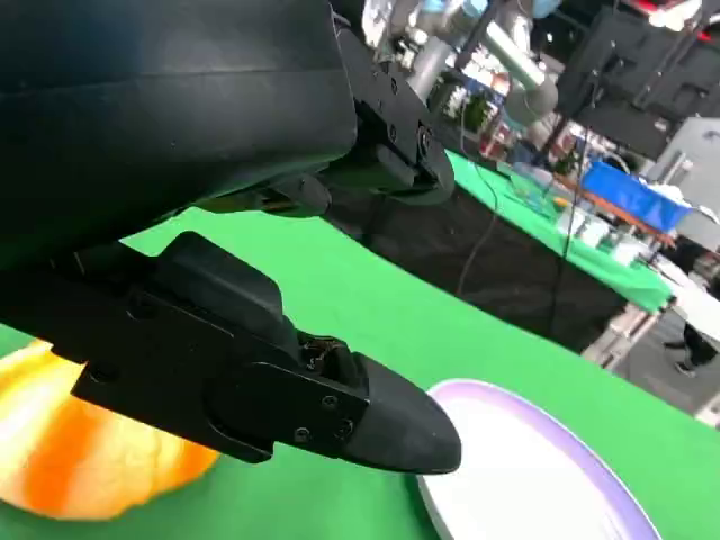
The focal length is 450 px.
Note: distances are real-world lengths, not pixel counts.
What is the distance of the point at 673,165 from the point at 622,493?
59.67 inches

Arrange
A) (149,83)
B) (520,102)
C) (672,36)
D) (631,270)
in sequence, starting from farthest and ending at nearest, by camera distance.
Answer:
(672,36) → (520,102) → (631,270) → (149,83)

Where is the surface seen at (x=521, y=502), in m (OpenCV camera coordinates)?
(0.108, 0.162, 0.306)

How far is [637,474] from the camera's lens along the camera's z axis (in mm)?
413

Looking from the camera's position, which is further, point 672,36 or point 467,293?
point 672,36

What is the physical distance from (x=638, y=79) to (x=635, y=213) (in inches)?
66.69

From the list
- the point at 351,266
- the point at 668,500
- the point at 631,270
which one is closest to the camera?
the point at 668,500

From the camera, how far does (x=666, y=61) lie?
2.201 metres

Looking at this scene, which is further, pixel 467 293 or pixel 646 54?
pixel 646 54

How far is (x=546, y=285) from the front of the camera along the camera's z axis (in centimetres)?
104.2

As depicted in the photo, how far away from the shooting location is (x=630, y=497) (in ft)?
1.083

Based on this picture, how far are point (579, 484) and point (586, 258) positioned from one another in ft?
2.511

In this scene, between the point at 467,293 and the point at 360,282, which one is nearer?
the point at 360,282

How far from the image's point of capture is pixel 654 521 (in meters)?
0.360

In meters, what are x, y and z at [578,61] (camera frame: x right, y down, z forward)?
(1.172, -1.166, 2.418)

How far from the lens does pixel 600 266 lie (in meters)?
1.006

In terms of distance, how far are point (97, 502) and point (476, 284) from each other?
3.160ft

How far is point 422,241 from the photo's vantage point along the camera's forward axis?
104.6 centimetres

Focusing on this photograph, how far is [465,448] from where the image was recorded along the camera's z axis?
1.076 feet

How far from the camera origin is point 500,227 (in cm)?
100.4

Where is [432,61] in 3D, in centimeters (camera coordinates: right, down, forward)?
(22.7, -72.1, 150.4)

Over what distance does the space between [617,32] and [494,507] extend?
9.065ft

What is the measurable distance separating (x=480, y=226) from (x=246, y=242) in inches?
26.48
